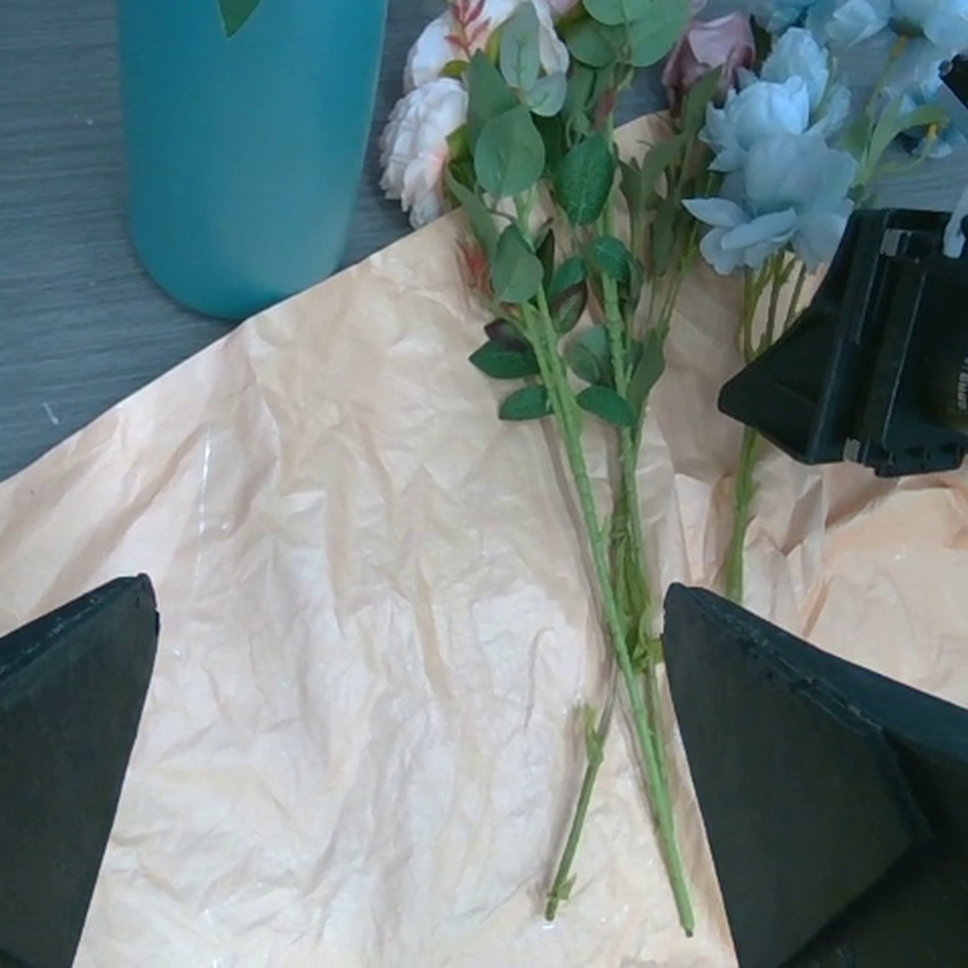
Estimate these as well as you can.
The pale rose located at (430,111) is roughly 33 millimeters across.
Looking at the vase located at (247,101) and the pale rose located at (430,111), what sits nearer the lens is the vase.
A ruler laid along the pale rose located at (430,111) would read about 58 millimeters.
